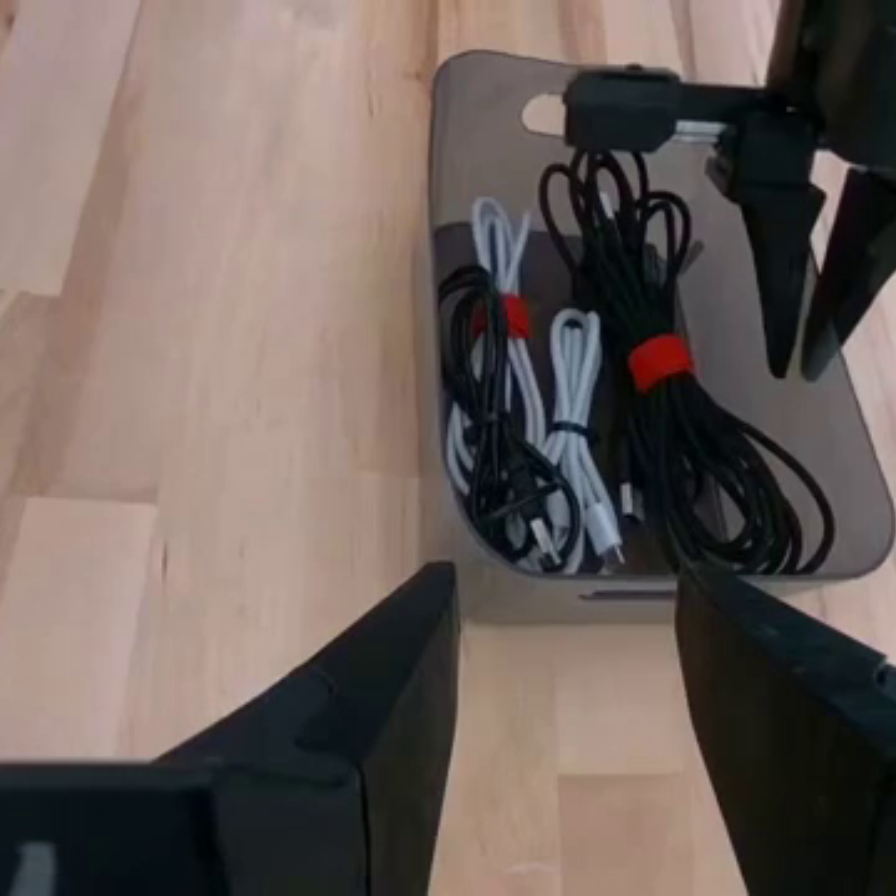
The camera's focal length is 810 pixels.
how far till the fingertips are even with the grey translucent tray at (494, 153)
Use meters.
Answer: The grey translucent tray is 0.237 m ahead.
Which way to the grey translucent tray from the tool tip, left or right?
Answer: Left, as far as I can tell.
Which vertical way does the arm shift, in its camera's picture, to aim straight at the grey translucent tray?
Answer: It has to go up to point at the grey translucent tray.
